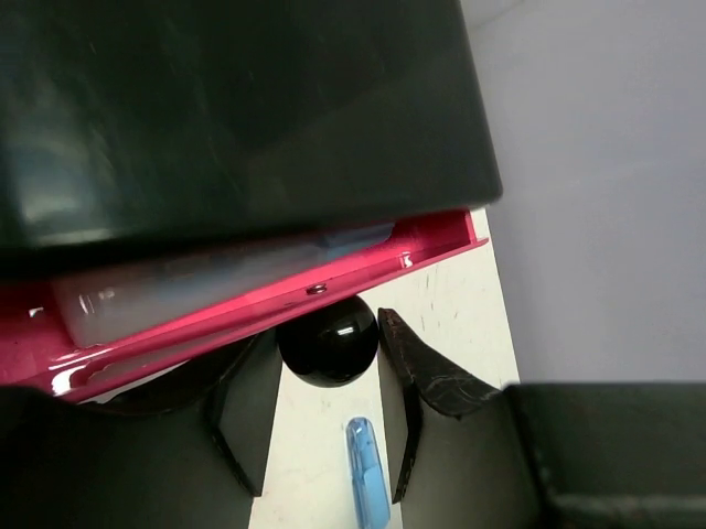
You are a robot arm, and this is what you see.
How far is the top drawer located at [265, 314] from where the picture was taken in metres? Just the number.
0.126

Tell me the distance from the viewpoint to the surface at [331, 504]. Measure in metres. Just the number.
0.315

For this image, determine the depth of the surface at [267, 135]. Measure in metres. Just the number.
0.086

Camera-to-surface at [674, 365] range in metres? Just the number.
0.489

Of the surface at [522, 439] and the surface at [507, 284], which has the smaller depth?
surface at [522, 439]

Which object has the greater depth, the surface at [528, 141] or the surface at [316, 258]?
surface at [528, 141]

